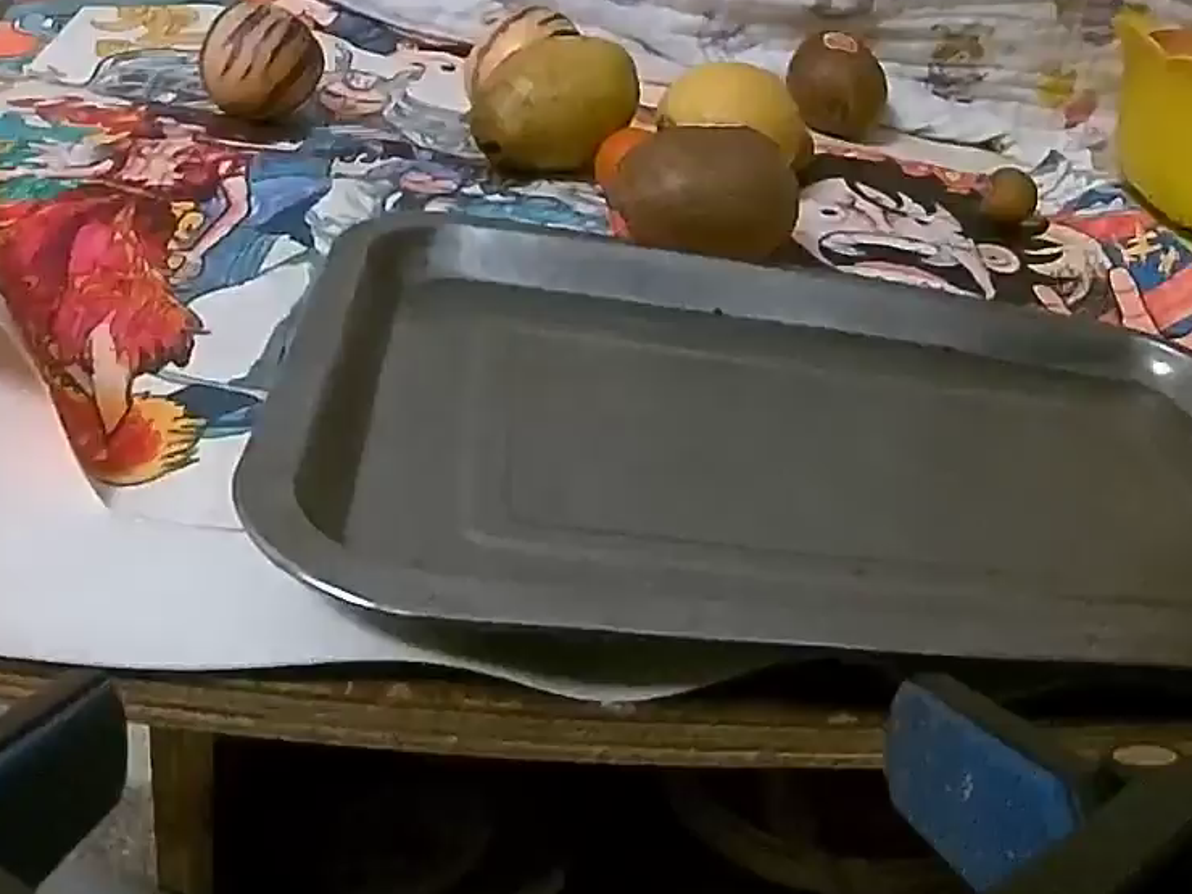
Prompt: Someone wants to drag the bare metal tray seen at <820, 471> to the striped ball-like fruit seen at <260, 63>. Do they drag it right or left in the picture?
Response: Left.

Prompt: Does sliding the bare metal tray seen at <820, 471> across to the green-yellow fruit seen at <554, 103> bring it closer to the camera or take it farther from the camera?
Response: Farther.

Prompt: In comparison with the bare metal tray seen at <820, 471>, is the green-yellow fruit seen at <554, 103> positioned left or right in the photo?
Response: Left.

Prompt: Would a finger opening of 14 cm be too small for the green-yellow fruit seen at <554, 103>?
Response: No.

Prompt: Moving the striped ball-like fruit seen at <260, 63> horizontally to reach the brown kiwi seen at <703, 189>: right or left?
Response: Right.

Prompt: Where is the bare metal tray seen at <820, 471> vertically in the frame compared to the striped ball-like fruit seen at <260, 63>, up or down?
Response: Down.

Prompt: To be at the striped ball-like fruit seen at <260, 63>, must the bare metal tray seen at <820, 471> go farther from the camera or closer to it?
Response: Farther.

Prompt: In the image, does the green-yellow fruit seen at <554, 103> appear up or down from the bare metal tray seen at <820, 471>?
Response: Up.

